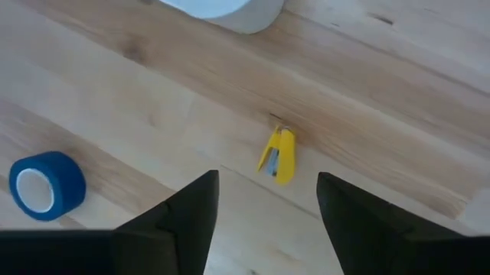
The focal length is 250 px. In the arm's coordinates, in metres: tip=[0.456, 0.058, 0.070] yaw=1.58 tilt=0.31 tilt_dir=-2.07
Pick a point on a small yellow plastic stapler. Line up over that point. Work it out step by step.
Small yellow plastic stapler: at (277, 155)
Spot straight below the gripper: (287, 148)
Error right in the image: about -0.007 m
Error up in the image: about -0.006 m
Image right, in the arm's axes = (cos(yaw), sin(yaw)) = (cos(1.58), sin(1.58)) = (-0.009, 1.000)
Image up, in the arm's axes = (-sin(yaw), cos(yaw)) = (-1.000, -0.009)
Move = error right * image right + error up * image up = -0.007 * (-0.009, 1.000) + (-0.006) * (-1.000, -0.009) = (0.006, -0.007) m
Target = tip + move = (0.456, 0.058) + (0.006, -0.007) = (0.462, 0.051) m
Distance to move = sqrt(0.006^2 + (-0.007)^2) = 0.009 m
Lined up before moving (within 0.02 m)? 0.009 < 0.02, so yes
